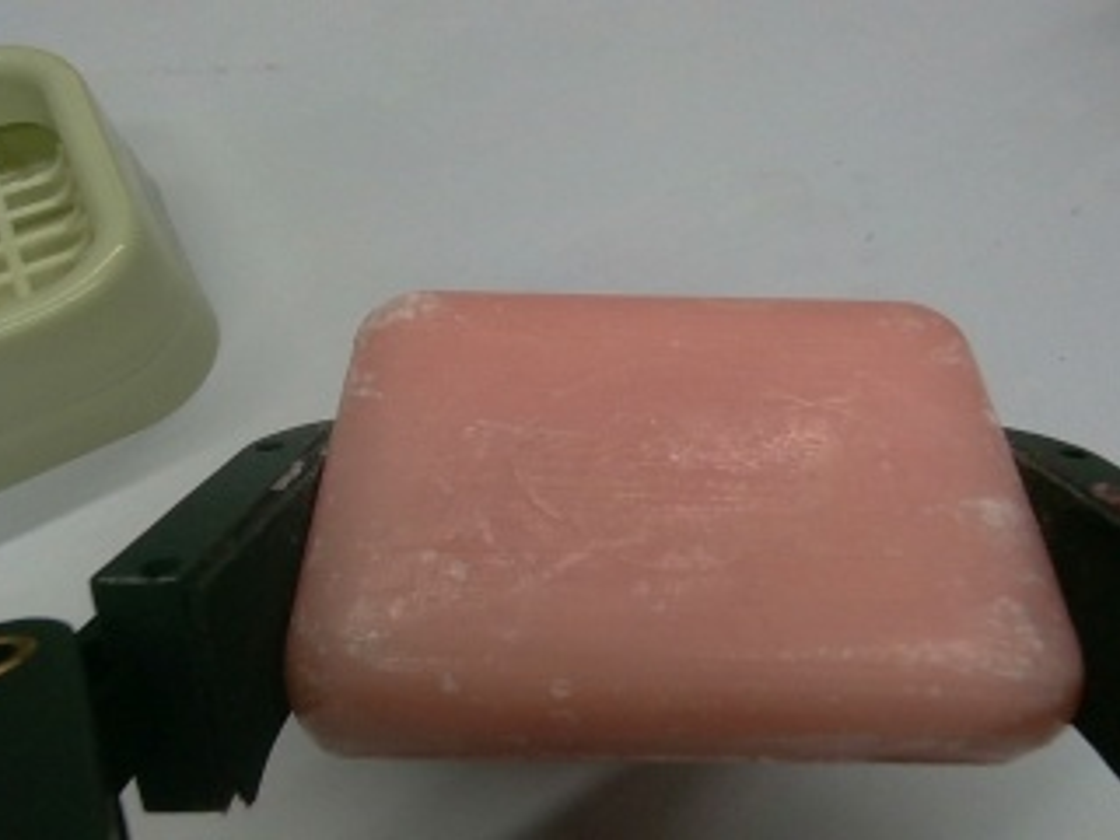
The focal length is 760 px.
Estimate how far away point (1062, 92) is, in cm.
21.0
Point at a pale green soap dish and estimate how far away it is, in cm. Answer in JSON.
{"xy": [26, 323], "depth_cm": 12.4}
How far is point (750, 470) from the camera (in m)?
0.075
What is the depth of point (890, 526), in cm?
7.2
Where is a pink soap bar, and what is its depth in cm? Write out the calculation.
Pixel: (677, 551)
Opposite edges: (318, 523), (1039, 532)
Size in the image = sqrt((1039 - 318)^2 + (532 - 523)^2) = 721 px
Real size: about 7.0 cm
Depth = focal length * real size / size in the image = 760 * 7.0 / 721 = 7.4 cm
